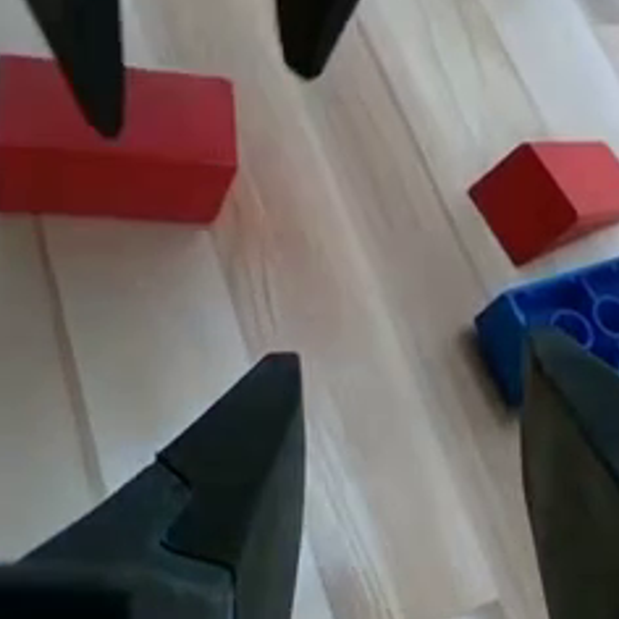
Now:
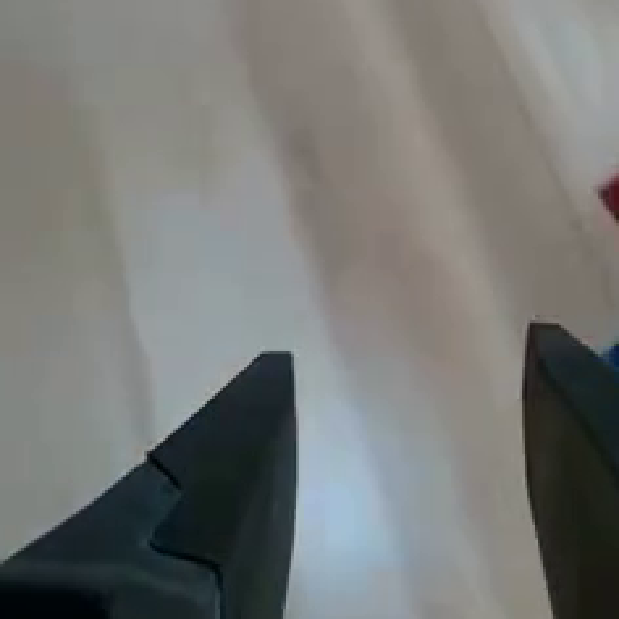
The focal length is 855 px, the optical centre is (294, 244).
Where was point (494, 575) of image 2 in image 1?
[371, 507]
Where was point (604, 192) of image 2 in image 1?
[471, 191]
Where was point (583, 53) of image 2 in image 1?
[457, 74]
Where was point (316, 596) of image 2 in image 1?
hidden
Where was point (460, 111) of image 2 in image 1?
[348, 121]
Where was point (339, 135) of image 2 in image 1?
[243, 139]
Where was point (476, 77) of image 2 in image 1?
[363, 92]
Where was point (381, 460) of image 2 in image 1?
hidden
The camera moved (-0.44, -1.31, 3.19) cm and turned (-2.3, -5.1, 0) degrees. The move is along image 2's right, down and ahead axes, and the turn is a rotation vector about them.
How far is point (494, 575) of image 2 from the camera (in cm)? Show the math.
Match in image 1: (371, 507)
Lens distortion: small
Without the rotation = (371, 507) rotated by (2.3, 5.1, 0) degrees = (447, 473)
Disparity in y = 473 - 575 = -102 px
Pixels from centre = 473 - 244 = 229 px
Depth = (focal length × move down - pixels from centre × move ahead) / disparity = (855 × (-1.31) - 229 × 3.19) / (-102) = (-1120.05 - 730.51) / (-102) = -1850.56 / (-102) = 18.1 cm
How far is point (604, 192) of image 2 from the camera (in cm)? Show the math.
Match in image 1: (471, 191)
Lens distortion: small
Without the rotation = (471, 191) rotated by (2.3, 5.1, 0) degrees = (553, 155)
Disparity in x = 553 - 604 = -51 px
Pixels from centre = 553 - 294 = 259 px
Depth = (focal length × move right - pixels from centre × move ahead) / disparity = (855 × (-0.44) - 259 × 3.19) / (-51) = (-376.2 - 826.21) / (-51) = -1202.41 / (-51) = 23.6 cm
